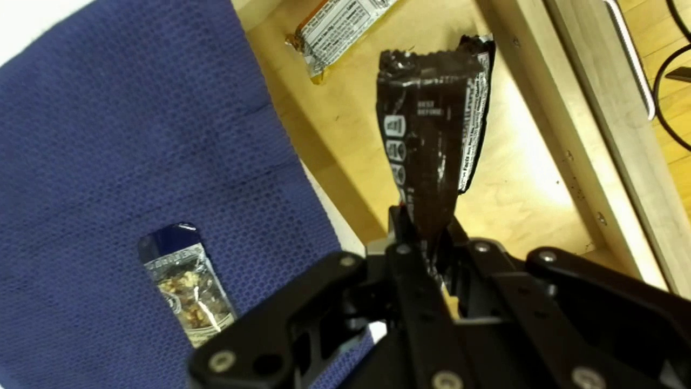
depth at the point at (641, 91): 9 inches
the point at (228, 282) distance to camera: 10 inches
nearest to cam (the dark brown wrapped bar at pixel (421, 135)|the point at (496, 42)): the dark brown wrapped bar at pixel (421, 135)
